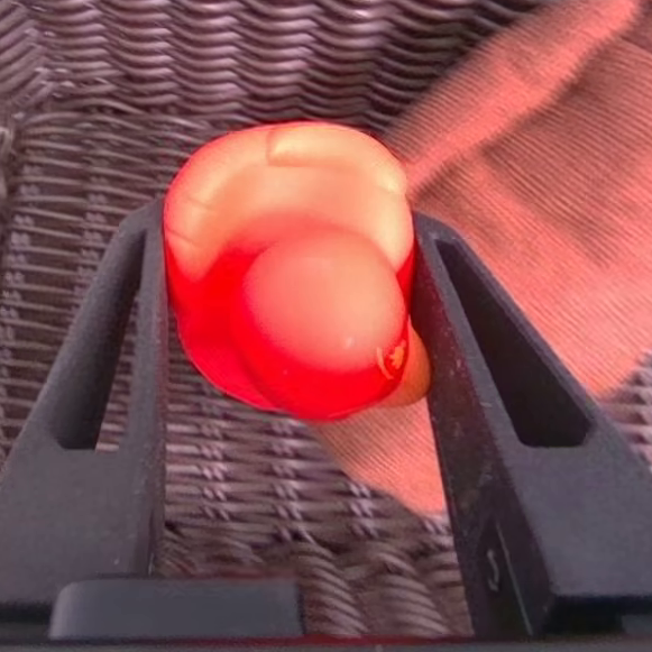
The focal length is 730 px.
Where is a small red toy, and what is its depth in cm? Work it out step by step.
Location: (288, 210)
Edges: (276, 124), (309, 419)
Span in pixels = sqrt((309 - 276)^2 + (419 - 124)^2) = 297 px
Physical span: about 4.2 cm
Distance from the camera = focal length * physical span / span in pixels = 730 * 4.2 / 297 = 10.3 cm
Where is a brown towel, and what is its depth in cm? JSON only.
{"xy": [598, 148], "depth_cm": 15.6}
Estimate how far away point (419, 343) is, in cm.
9.8
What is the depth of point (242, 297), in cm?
9.4
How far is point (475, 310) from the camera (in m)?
0.098
